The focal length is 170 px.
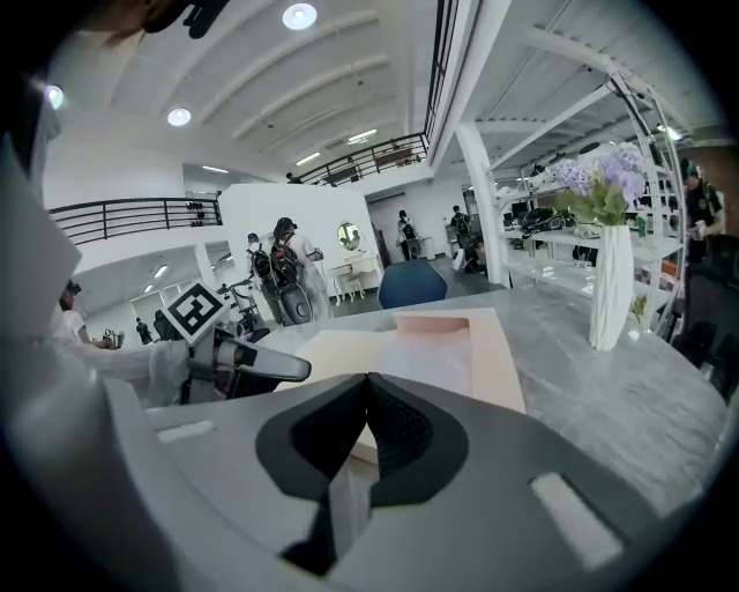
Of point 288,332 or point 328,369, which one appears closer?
point 328,369

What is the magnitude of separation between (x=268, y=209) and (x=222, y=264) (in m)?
3.676

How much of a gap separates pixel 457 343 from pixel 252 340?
5.995 ft

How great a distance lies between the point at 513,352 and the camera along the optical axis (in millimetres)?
263

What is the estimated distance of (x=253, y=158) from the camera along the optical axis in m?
5.249

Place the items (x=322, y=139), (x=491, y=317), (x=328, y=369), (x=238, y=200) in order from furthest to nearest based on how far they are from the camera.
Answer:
(x=322, y=139) → (x=238, y=200) → (x=328, y=369) → (x=491, y=317)

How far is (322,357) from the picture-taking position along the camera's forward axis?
432 mm

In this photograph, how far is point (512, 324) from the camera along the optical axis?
0.338 m

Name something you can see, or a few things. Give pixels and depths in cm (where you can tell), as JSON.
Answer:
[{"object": "vase", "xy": [611, 290]}, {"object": "folder", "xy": [508, 360], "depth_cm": 19.1}]

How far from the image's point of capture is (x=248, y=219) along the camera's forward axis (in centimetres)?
369.9

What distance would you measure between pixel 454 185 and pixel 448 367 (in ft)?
18.995

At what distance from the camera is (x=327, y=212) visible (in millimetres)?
3325

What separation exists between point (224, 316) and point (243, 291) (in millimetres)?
4859

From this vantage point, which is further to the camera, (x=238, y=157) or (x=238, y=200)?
(x=238, y=157)

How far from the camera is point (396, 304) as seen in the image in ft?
3.636

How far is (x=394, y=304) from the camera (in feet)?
3.641

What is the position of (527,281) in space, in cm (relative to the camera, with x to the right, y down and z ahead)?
(237.0, -13.9, 210.6)

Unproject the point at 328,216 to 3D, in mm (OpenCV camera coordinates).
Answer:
(-841, -1506, 3347)
